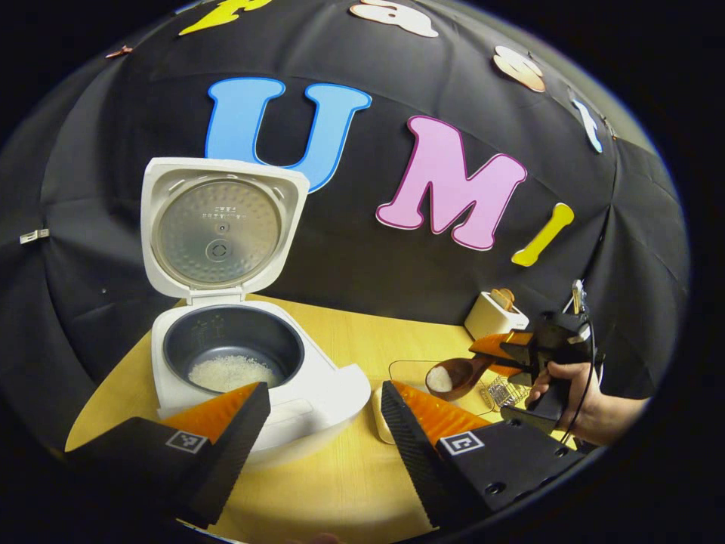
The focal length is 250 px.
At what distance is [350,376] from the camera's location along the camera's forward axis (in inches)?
9.82

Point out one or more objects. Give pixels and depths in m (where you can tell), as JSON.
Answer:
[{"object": "white rice cooker", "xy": [252, 370], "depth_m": 0.357}, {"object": "dark brown wooden spoon", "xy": [452, 376]}, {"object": "clear shallow tray", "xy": [408, 366]}, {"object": "pale wooden worktop", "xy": [335, 483]}]

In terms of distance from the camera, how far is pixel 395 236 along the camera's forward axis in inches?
22.49

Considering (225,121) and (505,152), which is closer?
(225,121)

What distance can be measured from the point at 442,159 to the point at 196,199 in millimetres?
475

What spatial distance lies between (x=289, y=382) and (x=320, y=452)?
0.206 meters

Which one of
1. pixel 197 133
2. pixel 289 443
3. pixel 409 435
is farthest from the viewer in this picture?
pixel 197 133

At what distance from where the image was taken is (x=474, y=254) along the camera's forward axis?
24.93 inches

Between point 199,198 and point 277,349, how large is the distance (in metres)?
0.304

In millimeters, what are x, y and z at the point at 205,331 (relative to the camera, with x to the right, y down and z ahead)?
(-264, 115, 336)

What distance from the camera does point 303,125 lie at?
385mm

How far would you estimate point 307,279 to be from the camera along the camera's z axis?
0.628 meters

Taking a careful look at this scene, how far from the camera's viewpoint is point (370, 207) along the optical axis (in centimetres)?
51.7

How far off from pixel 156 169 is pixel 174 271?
0.591 ft

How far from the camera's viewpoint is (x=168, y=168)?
0.191 meters

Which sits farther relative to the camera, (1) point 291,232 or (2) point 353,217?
(2) point 353,217

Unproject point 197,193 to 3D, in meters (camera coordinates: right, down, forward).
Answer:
(-0.208, -0.119, 0.244)

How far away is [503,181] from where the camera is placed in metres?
0.495
